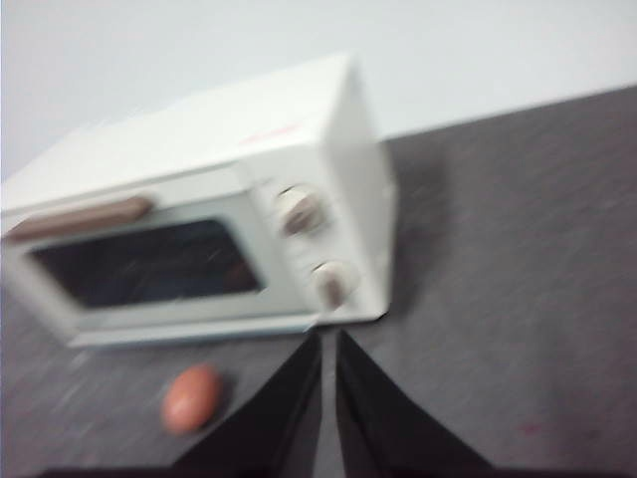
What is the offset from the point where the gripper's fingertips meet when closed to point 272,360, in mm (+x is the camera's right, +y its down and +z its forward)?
(-52, 88, 303)

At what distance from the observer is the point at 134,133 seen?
17.30 inches

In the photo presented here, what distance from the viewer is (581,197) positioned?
478mm

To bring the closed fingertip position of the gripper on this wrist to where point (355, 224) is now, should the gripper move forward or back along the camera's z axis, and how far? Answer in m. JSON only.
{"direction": "forward", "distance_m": 0.217}

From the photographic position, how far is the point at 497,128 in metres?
0.653

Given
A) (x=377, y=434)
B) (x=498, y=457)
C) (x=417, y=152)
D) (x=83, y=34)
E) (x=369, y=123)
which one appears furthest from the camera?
(x=83, y=34)

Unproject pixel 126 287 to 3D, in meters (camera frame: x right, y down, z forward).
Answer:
(-0.192, 0.048, 0.433)

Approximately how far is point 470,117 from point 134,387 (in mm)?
594

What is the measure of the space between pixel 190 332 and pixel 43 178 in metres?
0.197

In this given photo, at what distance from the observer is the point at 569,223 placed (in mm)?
452

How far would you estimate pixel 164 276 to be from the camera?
0.413 meters

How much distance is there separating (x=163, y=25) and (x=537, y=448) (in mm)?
728

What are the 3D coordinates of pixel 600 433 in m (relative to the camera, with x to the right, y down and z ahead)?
(0.177, 0.127, 0.290)

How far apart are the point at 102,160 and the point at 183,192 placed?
4.46 inches

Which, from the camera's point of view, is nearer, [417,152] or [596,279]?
[596,279]

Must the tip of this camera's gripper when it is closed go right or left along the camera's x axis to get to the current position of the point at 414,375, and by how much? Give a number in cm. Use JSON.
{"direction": "right", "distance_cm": 7.1}

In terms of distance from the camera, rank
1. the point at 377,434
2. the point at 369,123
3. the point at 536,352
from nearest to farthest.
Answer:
the point at 377,434 < the point at 536,352 < the point at 369,123

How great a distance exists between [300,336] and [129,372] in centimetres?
18.9

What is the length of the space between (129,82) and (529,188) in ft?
2.132

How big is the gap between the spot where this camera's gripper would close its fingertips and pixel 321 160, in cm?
19.9

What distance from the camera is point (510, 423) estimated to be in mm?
313

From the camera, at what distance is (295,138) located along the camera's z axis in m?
0.305

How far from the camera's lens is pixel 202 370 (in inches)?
15.94

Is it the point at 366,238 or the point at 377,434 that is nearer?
the point at 377,434

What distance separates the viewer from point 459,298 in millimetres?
417

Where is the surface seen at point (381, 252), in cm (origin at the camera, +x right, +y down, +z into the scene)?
(5.0, 1.4, 40.5)

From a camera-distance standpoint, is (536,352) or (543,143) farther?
(543,143)
